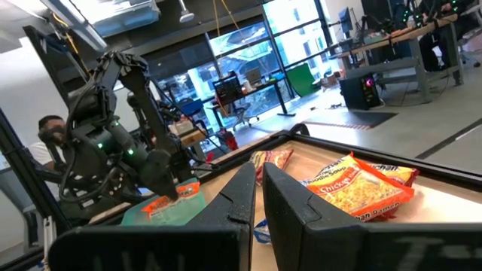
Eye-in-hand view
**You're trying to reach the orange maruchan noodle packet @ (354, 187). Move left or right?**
right

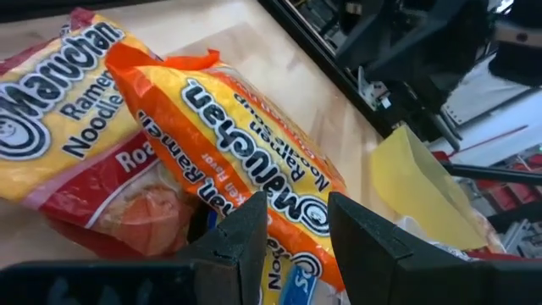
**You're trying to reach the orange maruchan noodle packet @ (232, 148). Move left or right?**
left

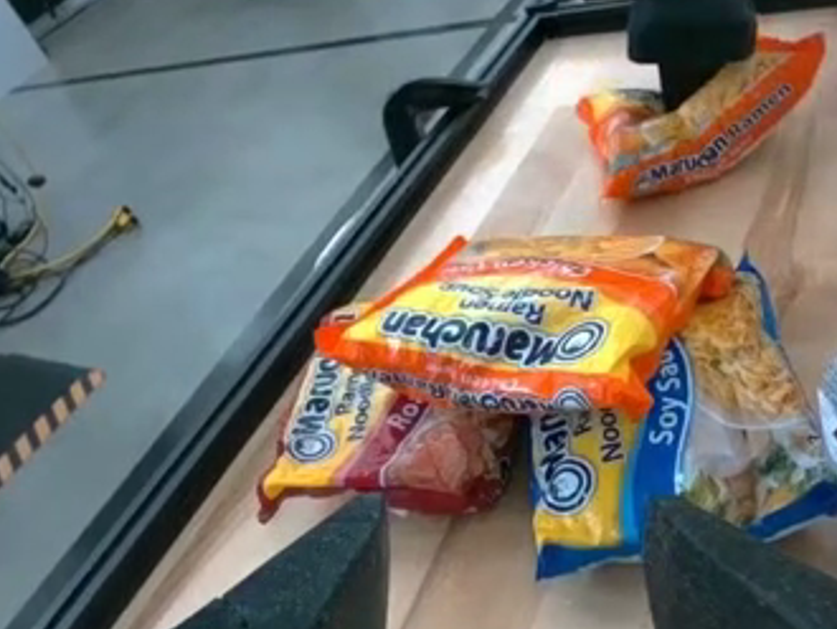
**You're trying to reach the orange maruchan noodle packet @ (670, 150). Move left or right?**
right

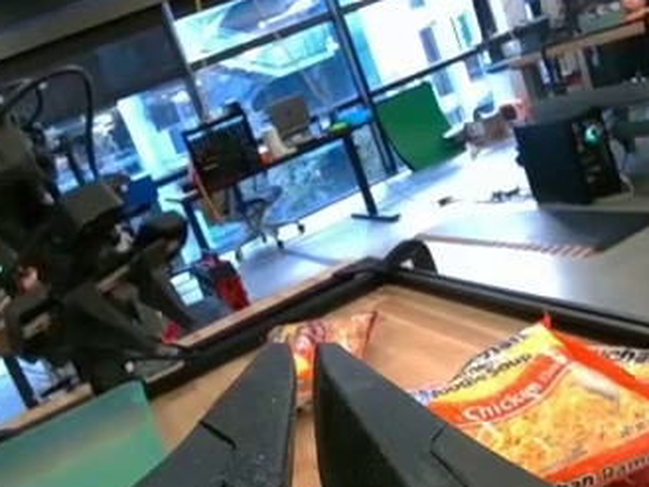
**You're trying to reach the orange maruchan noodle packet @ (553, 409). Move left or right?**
right

